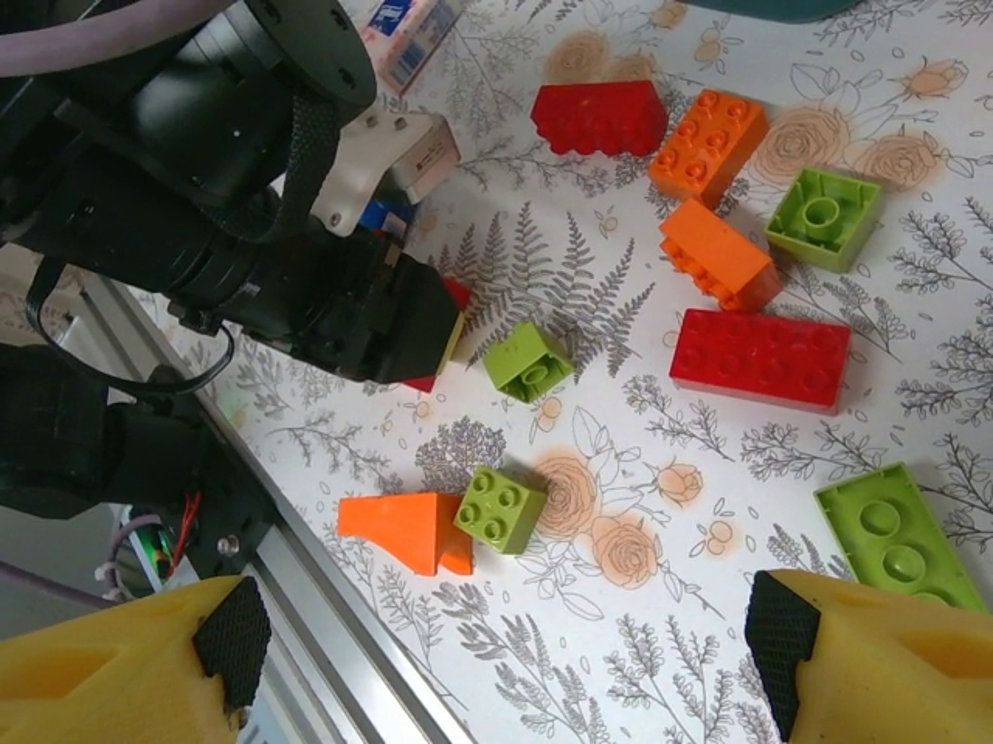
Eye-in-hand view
Prompt: OK, so which way does the orange lego at column 722, row 130 need to be slid to line up with the gripper, left or right in this view?
Response: left

Prompt: Right or left — which way should the gripper go to line up with the green brick at column 823, row 223?
Response: right

Prompt: gripper needs to close in on the orange lego at column 722, row 130 — up or down in the frame?
Response: up

